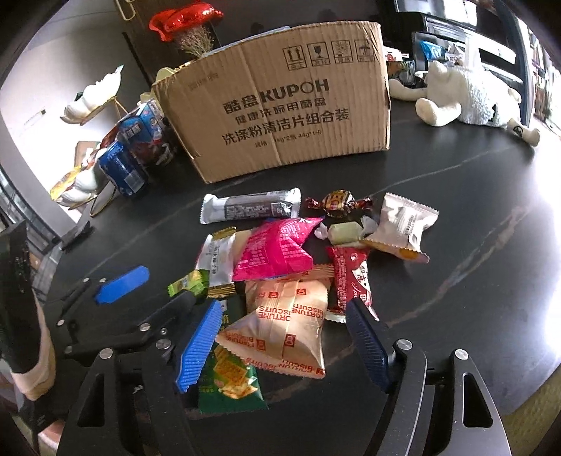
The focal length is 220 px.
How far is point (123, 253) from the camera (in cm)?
24.7
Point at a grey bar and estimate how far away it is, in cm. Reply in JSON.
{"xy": [252, 209], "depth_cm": 20.1}
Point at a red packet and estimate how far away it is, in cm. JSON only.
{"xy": [352, 277], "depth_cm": 13.2}
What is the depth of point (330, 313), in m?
0.124
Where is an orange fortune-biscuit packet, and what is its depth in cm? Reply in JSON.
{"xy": [284, 326], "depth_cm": 10.6}
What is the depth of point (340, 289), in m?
0.131
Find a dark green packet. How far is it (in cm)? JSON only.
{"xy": [228, 382], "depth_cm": 11.8}
